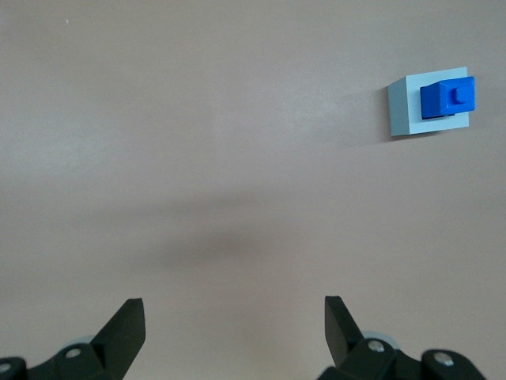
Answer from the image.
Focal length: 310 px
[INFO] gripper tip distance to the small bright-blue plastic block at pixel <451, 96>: 422 mm
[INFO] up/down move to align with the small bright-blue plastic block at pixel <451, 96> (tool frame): 147 mm up
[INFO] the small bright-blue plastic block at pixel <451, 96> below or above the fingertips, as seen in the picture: above
